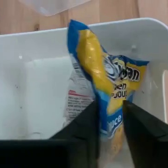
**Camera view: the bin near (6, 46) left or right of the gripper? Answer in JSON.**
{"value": "left"}

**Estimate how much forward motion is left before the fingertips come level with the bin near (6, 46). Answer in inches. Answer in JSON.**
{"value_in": 2.6}

